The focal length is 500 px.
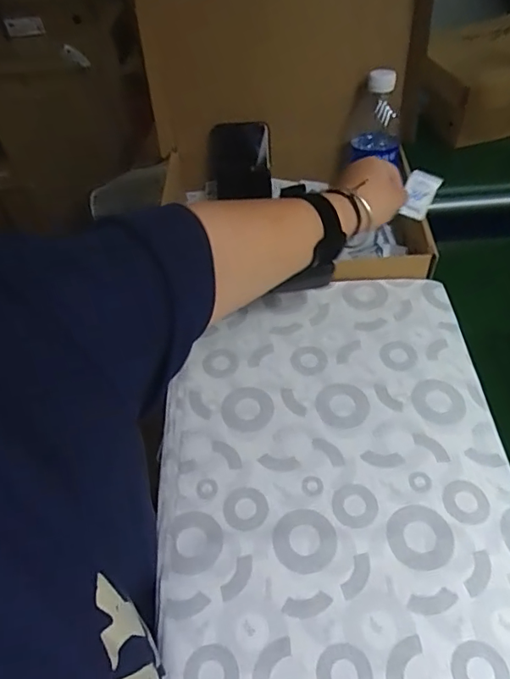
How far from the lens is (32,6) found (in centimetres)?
102.3

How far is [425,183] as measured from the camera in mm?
506

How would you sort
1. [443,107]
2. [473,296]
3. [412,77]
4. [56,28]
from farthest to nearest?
[56,28]
[443,107]
[473,296]
[412,77]

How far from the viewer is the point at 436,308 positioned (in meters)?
0.535

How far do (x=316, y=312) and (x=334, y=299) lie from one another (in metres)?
0.029

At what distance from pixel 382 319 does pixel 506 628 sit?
0.938 feet

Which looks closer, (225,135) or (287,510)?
(287,510)

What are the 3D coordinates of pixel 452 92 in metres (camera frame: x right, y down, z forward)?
(0.326, -0.407, 0.833)

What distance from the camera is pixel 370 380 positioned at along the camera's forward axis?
0.478m

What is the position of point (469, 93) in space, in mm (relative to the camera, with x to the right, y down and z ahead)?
(358, -410, 842)

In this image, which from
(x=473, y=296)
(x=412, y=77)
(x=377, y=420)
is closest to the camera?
(x=377, y=420)

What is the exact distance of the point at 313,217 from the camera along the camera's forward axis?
409 mm

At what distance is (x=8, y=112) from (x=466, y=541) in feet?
4.035

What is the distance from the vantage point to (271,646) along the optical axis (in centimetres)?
34.5

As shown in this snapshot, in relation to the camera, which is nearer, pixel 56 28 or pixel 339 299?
pixel 339 299

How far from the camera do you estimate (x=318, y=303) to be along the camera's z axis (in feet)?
1.775

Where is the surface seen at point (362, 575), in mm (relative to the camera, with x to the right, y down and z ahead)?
(79, 174, 372)

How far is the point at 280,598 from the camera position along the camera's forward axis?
36.5cm

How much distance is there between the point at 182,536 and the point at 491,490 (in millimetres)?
251

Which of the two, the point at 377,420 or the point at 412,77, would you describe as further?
the point at 412,77

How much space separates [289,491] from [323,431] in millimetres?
63

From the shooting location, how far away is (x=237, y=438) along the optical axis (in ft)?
1.468

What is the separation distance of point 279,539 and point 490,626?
15.4 centimetres
